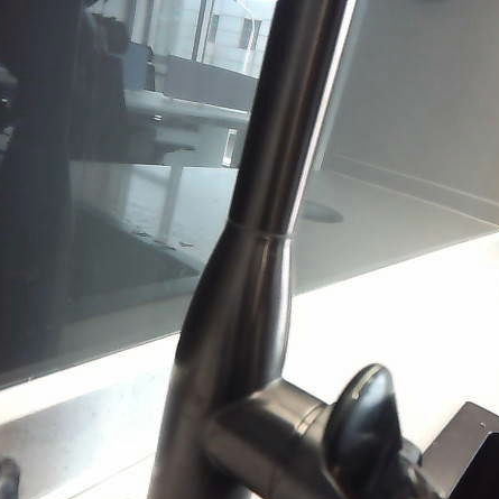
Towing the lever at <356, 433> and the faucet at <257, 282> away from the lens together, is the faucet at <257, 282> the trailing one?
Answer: No.
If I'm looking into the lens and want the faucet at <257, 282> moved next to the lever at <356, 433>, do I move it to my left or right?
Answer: Left.
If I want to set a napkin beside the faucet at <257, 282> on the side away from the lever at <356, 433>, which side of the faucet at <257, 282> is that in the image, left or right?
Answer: Left.
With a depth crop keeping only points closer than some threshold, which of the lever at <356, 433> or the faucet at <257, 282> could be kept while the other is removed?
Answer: The lever.
